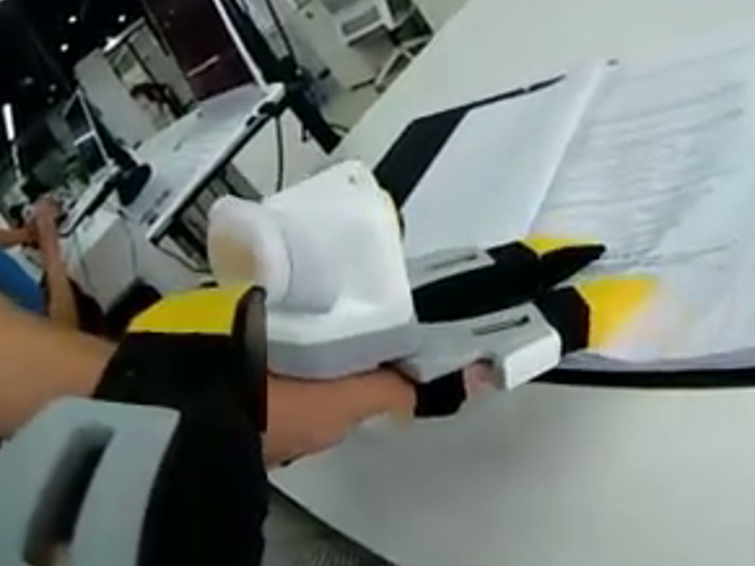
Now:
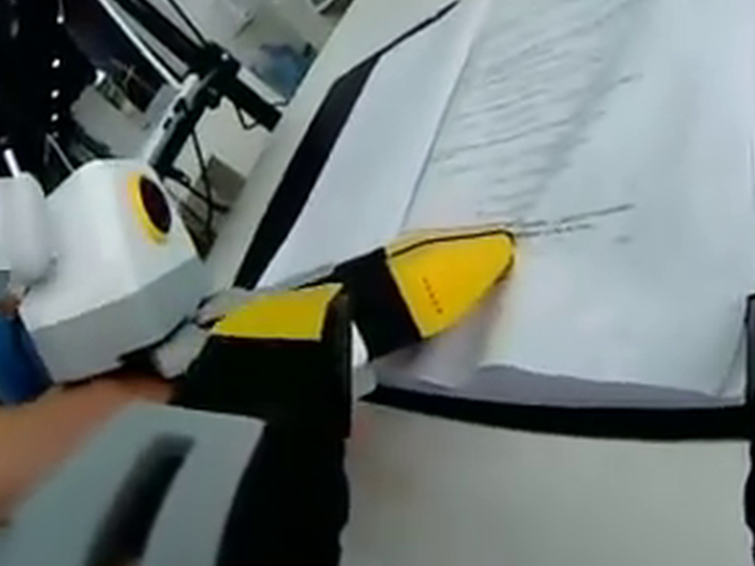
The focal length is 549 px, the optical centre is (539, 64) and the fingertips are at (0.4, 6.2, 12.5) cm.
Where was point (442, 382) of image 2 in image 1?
[575, 356]
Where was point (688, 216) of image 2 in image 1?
out of view
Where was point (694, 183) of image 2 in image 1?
out of view
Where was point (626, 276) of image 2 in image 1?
[721, 289]
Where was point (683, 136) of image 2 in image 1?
out of view
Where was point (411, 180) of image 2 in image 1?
[525, 221]
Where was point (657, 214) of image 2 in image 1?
[745, 254]
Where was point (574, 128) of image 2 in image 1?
[678, 198]
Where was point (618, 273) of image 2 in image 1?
[716, 288]
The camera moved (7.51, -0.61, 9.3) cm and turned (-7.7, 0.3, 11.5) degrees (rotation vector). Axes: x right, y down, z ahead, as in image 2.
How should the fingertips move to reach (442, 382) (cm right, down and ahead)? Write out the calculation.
Match in image 1: (575, 356)
Lens distortion: too large to triangulate
Estimated depth ≈ 16.6 cm
Right of the camera ≈ -3.4 cm
Down from the camera ≈ 11.1 cm
From the fingertips = (right, down, depth) - fingertips = (-3.4, 11.1, 16.6) - (0.4, 6.2, 12.5) = (-3.8, 4.9, 4.1) cm
Between the fingers? no
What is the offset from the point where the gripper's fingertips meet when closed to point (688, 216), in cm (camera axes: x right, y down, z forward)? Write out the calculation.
Match in image 1: out of view, so can't triangulate
Estimated depth ≈ 14.9 cm
Right of the camera ≈ 4.3 cm
Down from the camera ≈ 4.4 cm
From the fingertips = (right, down, depth) - fingertips = (4.3, 4.4, 14.9) - (0.4, 6.2, 12.5) = (3.9, -1.8, 2.4) cm
Between the fingers? no
